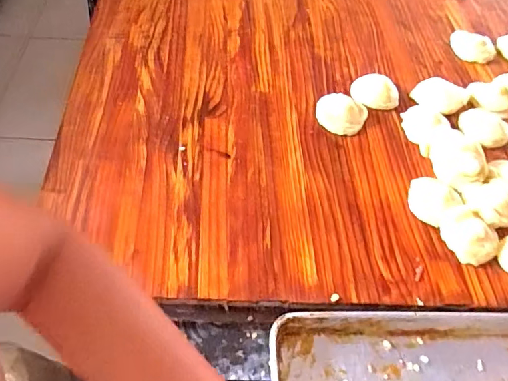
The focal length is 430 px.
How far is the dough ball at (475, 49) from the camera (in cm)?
88.6
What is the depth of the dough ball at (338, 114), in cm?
77.0
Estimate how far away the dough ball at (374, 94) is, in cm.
80.4
